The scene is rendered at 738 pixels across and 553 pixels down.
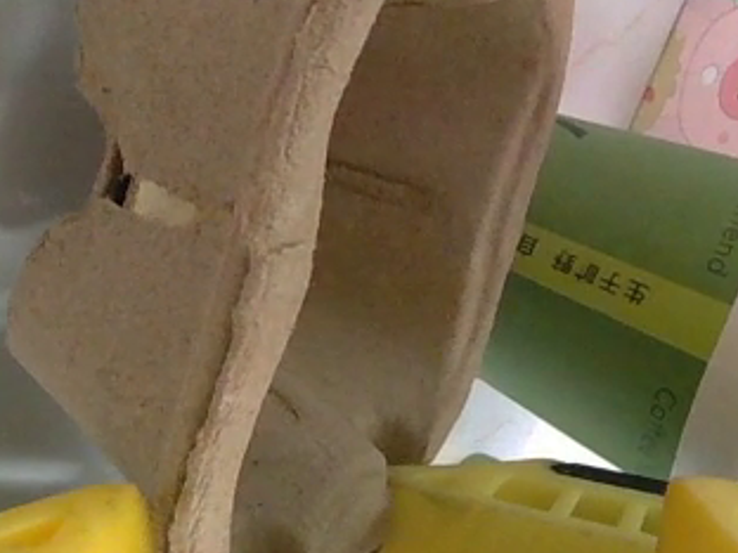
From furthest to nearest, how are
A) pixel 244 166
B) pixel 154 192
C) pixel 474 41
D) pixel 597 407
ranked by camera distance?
pixel 597 407 > pixel 474 41 > pixel 154 192 > pixel 244 166

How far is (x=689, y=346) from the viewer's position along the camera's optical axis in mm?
182

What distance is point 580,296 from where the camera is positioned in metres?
0.195

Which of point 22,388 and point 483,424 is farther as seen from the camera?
point 483,424

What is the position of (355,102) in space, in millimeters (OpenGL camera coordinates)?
(-2, 31, -163)

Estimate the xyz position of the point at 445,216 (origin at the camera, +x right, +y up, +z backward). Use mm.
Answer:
(14, 11, -165)

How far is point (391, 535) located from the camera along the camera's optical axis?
15.7cm

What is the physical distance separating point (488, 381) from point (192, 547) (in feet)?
0.459

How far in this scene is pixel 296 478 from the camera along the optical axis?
0.131 meters

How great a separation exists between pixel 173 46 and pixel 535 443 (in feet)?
1.264

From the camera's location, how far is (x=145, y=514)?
0.096 m

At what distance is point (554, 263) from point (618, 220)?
0.053 ft

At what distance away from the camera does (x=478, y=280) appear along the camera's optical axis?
0.169 m

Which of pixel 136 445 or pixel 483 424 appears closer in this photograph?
pixel 136 445

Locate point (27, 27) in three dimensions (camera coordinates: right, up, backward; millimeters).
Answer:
(-51, 37, -136)

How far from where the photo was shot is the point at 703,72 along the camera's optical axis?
386mm

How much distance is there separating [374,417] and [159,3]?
3.40 inches

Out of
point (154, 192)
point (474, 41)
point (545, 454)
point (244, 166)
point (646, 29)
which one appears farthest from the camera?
point (545, 454)

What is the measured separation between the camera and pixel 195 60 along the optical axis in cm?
9.7

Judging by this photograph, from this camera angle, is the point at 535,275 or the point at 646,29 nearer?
the point at 535,275

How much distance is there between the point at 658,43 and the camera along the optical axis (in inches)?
15.19

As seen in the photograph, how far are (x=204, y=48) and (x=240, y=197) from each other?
0.018 meters

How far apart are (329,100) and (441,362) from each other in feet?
0.303
